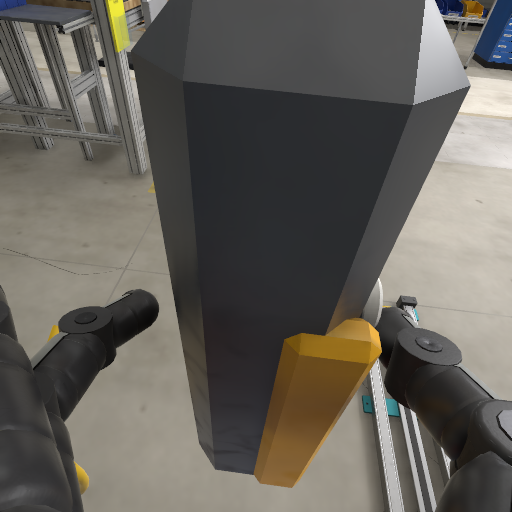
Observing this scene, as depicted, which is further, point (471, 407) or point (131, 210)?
point (131, 210)

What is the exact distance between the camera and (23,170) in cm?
214.3

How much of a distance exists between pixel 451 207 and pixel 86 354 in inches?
97.21

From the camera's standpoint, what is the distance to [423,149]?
57 millimetres

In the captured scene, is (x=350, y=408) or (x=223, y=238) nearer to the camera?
(x=223, y=238)

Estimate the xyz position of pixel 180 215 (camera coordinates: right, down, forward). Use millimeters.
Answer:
(-16, -8, 69)

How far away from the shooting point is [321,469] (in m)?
1.052

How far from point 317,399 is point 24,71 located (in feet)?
8.866

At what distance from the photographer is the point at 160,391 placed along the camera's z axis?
119.4 centimetres

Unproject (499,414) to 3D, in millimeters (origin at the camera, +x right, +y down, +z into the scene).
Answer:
(59, 38, 80)

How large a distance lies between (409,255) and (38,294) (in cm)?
182.4

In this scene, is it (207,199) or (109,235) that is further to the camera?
(109,235)

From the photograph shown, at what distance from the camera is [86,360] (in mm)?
96

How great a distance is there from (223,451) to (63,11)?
6.572 ft

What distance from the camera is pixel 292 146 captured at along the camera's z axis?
5.1 cm

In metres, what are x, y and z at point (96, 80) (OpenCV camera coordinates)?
(-1.081, -1.189, 2.256)

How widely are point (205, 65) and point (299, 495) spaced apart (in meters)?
1.218

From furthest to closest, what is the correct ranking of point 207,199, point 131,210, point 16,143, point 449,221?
point 16,143, point 449,221, point 131,210, point 207,199

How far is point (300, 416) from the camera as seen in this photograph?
0.114 m

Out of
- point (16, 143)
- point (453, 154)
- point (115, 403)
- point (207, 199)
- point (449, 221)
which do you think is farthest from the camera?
point (453, 154)

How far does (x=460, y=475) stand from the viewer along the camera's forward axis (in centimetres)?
7.1

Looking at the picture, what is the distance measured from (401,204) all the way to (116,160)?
99.82 inches

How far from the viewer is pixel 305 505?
98.3cm
